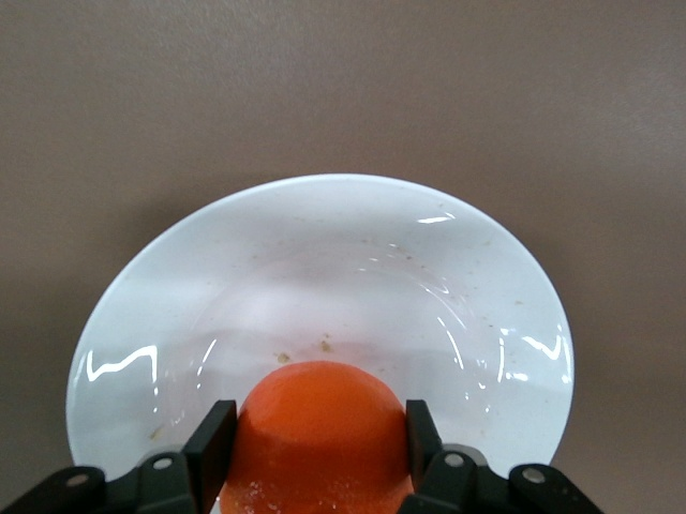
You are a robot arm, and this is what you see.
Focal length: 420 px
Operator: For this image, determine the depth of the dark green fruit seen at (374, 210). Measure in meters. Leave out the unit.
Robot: Not visible.
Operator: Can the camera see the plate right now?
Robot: Yes.
